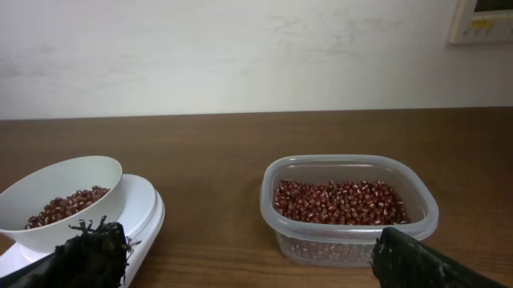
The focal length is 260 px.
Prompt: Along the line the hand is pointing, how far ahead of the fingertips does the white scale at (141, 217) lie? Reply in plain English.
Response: The approach-axis offset between the TCP and the white scale at (141, 217) is 16.1 centimetres.

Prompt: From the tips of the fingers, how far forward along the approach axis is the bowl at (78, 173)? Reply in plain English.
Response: Along where the gripper points, the separation between its tips and the bowl at (78, 173) is 20.7 centimetres.

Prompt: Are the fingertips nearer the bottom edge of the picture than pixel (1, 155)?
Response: Yes.

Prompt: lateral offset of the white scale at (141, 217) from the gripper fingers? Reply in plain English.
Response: Compared with the fingertips, the white scale at (141, 217) sits off to the side by 13.0 centimetres to the left.

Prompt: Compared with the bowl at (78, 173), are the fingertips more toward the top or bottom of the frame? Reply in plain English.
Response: The fingertips are closer to the bottom edge than the bowl at (78, 173).

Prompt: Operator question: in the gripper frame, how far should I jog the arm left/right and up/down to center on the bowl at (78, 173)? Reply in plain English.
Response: The sideways and vertical offset from the gripper's axis to the bowl at (78, 173) is 22.3 centimetres to the left and 9.8 centimetres down.

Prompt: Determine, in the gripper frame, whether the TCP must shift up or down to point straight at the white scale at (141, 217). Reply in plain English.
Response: To aim directly at the white scale at (141, 217), the end effector must shift, in its own frame, down.

